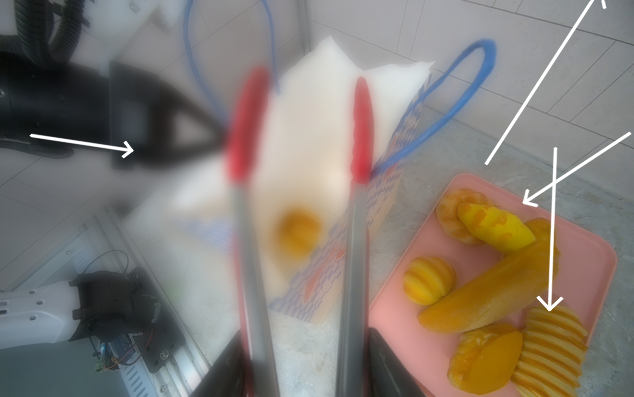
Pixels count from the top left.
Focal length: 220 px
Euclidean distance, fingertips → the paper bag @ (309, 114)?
about 28.8 cm

